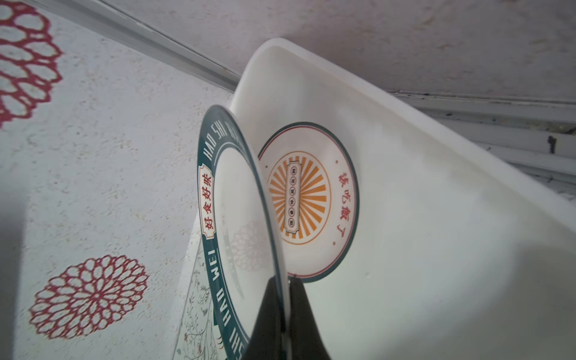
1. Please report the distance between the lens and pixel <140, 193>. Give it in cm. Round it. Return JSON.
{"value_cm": 40}
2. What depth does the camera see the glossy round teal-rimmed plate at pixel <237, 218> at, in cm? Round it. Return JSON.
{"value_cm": 19}
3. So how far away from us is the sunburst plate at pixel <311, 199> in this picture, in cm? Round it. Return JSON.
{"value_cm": 25}
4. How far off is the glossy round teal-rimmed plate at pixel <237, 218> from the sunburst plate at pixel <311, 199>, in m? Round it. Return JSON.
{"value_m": 0.10}
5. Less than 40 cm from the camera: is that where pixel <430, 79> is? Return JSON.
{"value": true}
